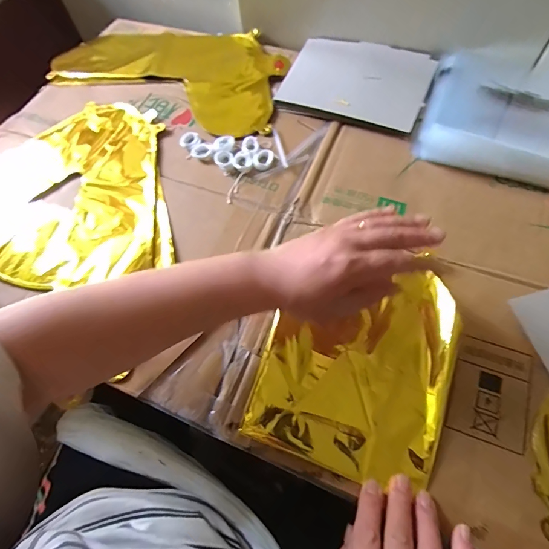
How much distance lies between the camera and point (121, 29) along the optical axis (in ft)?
2.21

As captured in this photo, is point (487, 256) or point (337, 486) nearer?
point (337, 486)

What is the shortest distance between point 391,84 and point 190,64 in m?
0.33

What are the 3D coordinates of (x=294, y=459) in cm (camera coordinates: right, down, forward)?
(1.8, 16.4, 31.4)

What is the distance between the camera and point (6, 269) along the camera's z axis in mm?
411

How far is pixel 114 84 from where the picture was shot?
0.57m

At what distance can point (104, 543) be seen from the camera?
13.25 inches

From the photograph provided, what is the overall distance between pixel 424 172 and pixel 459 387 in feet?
0.87

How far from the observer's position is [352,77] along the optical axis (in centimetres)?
52.5

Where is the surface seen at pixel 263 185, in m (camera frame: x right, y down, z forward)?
(-0.014, -0.113, 0.453)

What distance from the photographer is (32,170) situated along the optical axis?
1.534 feet

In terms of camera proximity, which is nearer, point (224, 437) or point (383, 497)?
point (383, 497)

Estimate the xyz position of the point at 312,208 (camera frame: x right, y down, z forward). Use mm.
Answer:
(47, -80, 429)

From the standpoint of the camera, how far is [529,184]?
1.396 feet

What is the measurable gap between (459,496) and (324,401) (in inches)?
5.09

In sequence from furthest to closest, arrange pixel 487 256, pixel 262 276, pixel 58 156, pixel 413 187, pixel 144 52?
pixel 144 52, pixel 58 156, pixel 413 187, pixel 487 256, pixel 262 276

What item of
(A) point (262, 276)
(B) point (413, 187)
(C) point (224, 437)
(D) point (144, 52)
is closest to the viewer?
(A) point (262, 276)

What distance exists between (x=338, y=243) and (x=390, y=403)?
0.528 ft

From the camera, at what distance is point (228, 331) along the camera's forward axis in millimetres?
369

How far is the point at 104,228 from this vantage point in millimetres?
431

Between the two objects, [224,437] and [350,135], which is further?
[350,135]

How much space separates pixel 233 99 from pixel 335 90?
0.15 meters

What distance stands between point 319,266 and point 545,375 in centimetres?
23.9
